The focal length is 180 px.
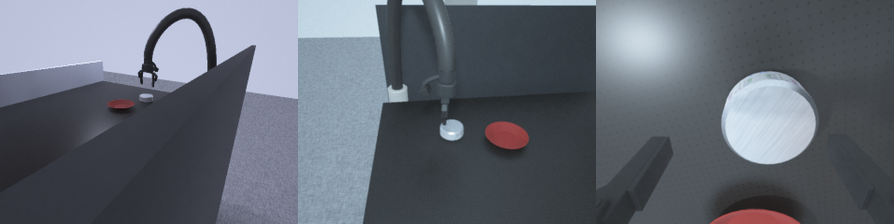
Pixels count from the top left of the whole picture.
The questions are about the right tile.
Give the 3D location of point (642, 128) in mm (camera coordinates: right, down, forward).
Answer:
(-113, 18, 200)

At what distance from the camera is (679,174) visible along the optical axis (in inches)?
8.98

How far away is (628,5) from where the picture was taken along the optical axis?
149mm

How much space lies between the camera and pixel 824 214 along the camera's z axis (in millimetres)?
255

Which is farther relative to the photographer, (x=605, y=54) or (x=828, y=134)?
(x=828, y=134)

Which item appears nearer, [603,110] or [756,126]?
[756,126]

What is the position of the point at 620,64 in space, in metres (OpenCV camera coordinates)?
(-0.117, -0.044, 0.170)

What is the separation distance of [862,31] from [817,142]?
0.115m

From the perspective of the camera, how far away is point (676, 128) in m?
0.199

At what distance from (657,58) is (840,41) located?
0.536ft

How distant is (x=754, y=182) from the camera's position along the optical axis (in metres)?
0.232

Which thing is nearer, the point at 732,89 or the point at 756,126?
the point at 756,126

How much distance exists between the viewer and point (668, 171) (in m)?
0.227

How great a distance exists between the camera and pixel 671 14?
0.151 m

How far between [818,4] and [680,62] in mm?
128

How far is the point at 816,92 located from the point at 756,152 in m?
0.082

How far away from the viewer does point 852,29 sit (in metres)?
0.153
